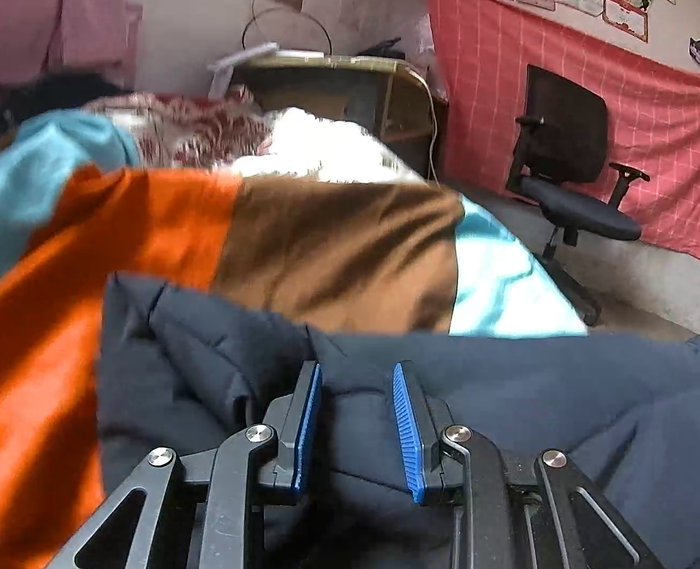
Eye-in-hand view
Query: Which is nearest the camera out of the point at (461,118) and the point at (123,198)?
Result: the point at (123,198)
Query: How much distance separates the camera from the point at (435,294)?
Result: around 0.196 m
Query: Distance of the point at (167,296) from the lens?
Result: around 0.120 m
Query: Estimate the camera's range to the point at (120,405).
Result: around 0.088 m
Query: What is the Euclidean distance between the point at (435,294) and the point at (461,118)?
Result: around 1.380 m
Query: Need depth of the point at (453,212) from the camera.
Result: around 0.228 m
Query: Need depth of the point at (530,421) from the camera.
Result: around 0.113 m
Query: Estimate the real-world distance between the point at (167,296) and the point at (123,198).
Result: around 0.101 m
